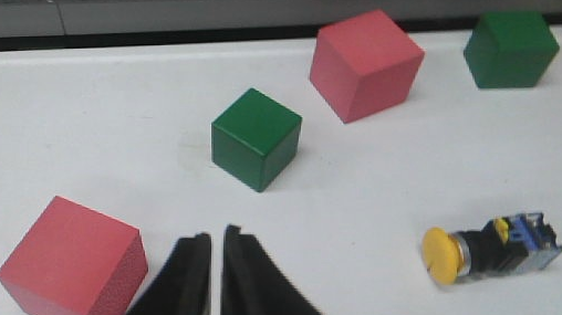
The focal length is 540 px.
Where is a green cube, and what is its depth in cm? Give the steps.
Position in the image: (255, 134)
Edge pixels: (231, 172), (278, 103)
Size in the image = √((278 − 231)² + (172 − 103)²) = 83 px
Actual size ≈ 6.4 cm
Distance from the camera = focal length × actual size ÷ size in the image = 540 × 6.4 ÷ 83 = 41.6 cm
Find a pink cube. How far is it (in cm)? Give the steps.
Position in the image: (365, 59)
Edge pixels: (313, 83), (415, 44)
Size in the image = √((415 − 313)² + (83 − 44)²) = 109 px
Actual size ≈ 8.9 cm
Distance from the camera = focal length × actual size ÷ size in the image = 540 × 8.9 ÷ 109 = 44.1 cm
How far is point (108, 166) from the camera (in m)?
0.434
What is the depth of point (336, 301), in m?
0.364
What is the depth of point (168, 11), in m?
0.494
